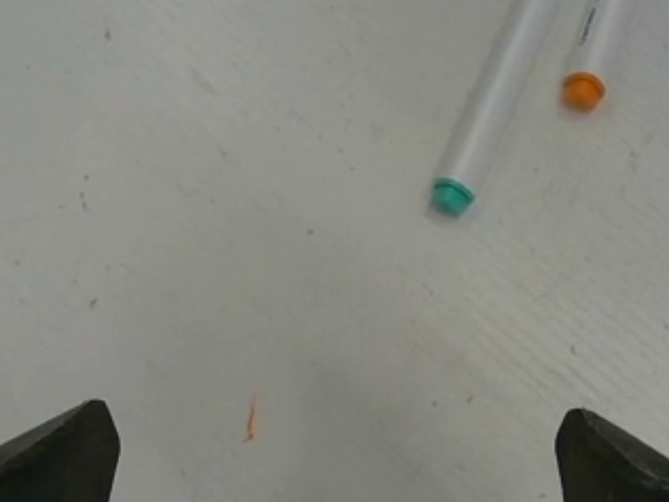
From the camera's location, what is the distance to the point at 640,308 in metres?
0.24

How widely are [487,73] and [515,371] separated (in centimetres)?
9.2

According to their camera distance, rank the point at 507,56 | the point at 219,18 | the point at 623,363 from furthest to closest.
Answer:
the point at 219,18, the point at 507,56, the point at 623,363

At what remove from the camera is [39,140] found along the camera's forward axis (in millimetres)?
280

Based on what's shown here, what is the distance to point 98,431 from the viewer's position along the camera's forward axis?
147 mm

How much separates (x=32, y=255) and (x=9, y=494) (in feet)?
0.57

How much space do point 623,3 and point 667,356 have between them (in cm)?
10.8

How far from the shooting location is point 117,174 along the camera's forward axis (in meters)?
0.27

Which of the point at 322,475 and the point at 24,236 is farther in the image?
the point at 24,236

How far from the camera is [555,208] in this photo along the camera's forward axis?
251 mm

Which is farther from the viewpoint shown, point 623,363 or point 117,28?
point 117,28

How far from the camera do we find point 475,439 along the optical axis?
23.9 cm

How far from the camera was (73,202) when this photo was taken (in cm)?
27.3

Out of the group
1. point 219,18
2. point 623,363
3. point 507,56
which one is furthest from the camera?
point 219,18

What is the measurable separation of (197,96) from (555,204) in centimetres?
11.9

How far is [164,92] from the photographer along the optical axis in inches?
10.93

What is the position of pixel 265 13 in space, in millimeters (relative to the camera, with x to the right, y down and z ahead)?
(-22, -76, 279)

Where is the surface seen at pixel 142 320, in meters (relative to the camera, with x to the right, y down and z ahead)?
(-0.060, 0.022, 0.261)

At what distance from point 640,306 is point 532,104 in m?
0.07

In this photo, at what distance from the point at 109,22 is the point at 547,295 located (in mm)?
169

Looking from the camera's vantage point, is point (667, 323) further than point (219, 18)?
No

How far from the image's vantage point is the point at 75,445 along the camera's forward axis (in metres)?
0.13

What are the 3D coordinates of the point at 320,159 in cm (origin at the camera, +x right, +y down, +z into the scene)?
(-0.4, -2.8, 26.5)
